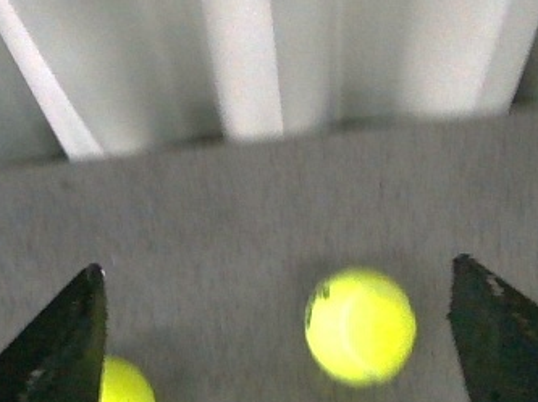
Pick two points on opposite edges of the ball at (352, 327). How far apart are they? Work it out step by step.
Physical span: about 7.2 cm
Opposite edges: (306, 327), (416, 327)
Span in pixels = 416 - 306 = 110 px
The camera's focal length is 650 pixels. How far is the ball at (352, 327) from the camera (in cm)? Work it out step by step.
Distance = focal length * physical span / span in pixels = 650 * 7.2 / 110 = 42.5 cm
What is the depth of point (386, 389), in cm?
43.4
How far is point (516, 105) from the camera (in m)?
0.563
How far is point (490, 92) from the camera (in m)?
0.469
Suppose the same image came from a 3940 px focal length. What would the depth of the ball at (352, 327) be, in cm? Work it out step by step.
Distance = focal length * physical span / span in pixels = 3940 * 7.2 / 110 = 257.9 cm
